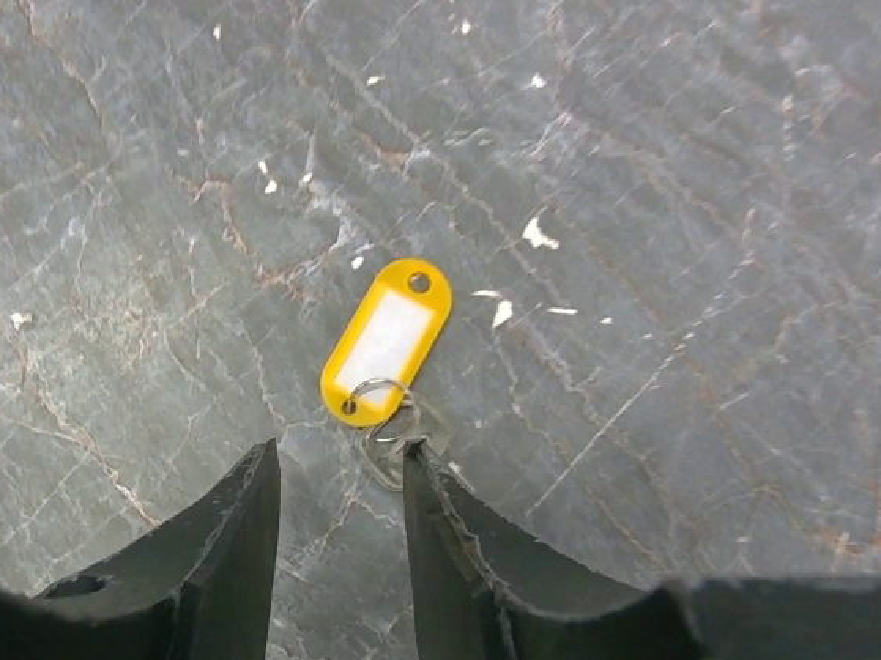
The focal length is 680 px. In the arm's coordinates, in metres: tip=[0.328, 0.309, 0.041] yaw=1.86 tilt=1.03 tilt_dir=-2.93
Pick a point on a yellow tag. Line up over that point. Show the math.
Yellow tag: at (399, 315)
Going straight down, the gripper lands at: (327, 459)
Error right in the picture ≈ 0.019 m
Error up in the picture ≈ 0.038 m
Picture right, in the arm's axes = (cos(yaw), sin(yaw)) = (cos(1.86), sin(1.86)) = (-0.285, 0.958)
Picture up, in the arm's axes = (-sin(yaw), cos(yaw)) = (-0.958, -0.285)
Move = error right × picture right + error up × picture up = 0.019 × (-0.285, 0.958) + 0.038 × (-0.958, -0.285) = (-0.042, 0.007) m
New position = tip + move = (0.328, 0.309) + (-0.042, 0.007) = (0.286, 0.316) m
Distance to move = √((-0.042)² + 0.007²) = 0.043 m
Lined up to begin with (within 0.02 m)? 0.043 ≥ 0.02, so no
